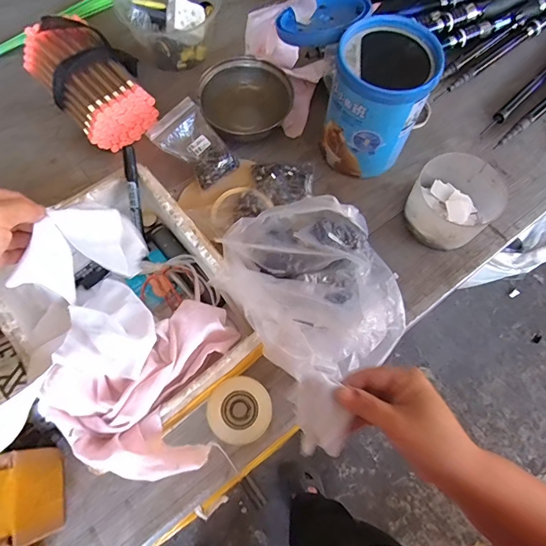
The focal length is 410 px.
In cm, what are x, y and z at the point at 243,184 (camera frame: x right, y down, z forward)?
(-4.4, -13.4, 61.1)

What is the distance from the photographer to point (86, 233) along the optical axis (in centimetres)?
34.5

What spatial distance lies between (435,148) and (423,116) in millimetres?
56

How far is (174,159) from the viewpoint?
1.994 feet

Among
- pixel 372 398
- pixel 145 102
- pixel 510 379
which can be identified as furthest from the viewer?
pixel 510 379

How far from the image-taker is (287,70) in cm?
67.6

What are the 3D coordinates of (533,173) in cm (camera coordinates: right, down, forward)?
(40.9, -15.6, 63.8)

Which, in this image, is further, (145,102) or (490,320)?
(490,320)

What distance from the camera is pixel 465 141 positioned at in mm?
670

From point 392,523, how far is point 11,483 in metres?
1.072

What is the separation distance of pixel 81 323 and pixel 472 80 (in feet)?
2.357

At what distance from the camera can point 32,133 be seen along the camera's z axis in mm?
619

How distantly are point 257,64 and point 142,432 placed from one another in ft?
1.802

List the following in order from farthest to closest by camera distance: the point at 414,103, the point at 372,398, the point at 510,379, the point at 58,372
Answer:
the point at 510,379
the point at 414,103
the point at 58,372
the point at 372,398

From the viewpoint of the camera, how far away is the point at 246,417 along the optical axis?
1.457ft

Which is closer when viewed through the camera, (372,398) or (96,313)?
(372,398)

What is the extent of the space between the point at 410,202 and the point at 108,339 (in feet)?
1.419

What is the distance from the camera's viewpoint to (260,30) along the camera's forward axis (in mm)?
586

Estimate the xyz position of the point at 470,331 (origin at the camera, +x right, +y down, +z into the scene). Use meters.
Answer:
(0.663, 0.196, 1.365)

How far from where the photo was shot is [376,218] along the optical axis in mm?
617

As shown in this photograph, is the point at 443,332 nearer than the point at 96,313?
No

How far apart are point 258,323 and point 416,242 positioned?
0.960 ft

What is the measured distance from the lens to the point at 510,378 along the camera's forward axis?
4.292ft
